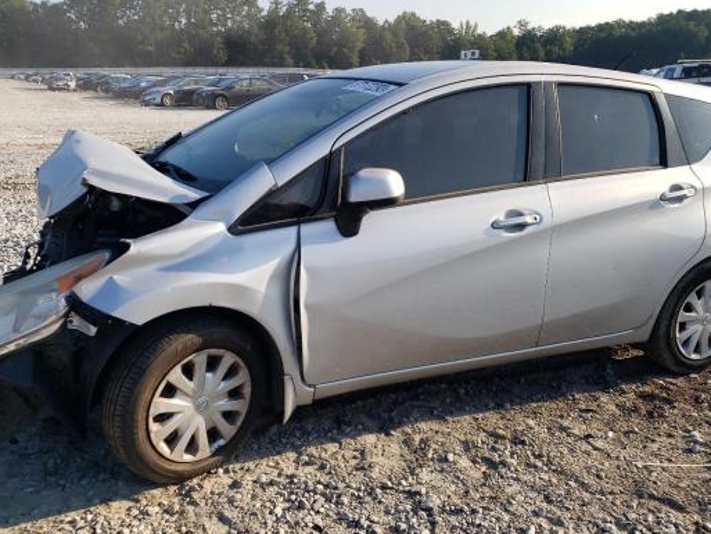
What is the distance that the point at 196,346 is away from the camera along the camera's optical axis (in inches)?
128

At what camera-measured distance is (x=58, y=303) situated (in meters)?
3.16

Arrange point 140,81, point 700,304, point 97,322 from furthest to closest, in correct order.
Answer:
point 140,81 > point 700,304 > point 97,322

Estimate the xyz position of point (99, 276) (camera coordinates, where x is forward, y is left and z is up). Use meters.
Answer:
(3.16, 1.06, -0.04)

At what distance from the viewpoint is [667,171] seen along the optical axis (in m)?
4.38

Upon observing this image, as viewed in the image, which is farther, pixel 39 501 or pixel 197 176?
pixel 197 176

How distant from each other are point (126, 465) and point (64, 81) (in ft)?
203

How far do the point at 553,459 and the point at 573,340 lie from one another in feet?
2.56

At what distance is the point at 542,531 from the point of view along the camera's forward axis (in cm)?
314

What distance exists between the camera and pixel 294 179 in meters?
3.46

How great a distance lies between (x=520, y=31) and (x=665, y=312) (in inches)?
2408

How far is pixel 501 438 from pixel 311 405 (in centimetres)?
104

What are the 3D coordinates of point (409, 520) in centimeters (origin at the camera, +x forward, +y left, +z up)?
(319, -23, -107)

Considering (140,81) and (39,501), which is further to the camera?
(140,81)

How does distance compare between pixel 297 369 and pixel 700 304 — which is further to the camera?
pixel 700 304

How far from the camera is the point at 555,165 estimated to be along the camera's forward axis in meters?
4.05

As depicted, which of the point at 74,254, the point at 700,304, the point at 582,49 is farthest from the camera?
the point at 582,49

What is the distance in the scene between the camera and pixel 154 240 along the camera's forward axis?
3.23 metres

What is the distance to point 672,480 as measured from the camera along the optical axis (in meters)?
3.56

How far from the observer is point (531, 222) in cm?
388

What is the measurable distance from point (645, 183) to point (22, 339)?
328 cm

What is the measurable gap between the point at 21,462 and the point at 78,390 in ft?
1.90

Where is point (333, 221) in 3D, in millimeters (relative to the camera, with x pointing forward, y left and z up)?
(3504, 101, 209)
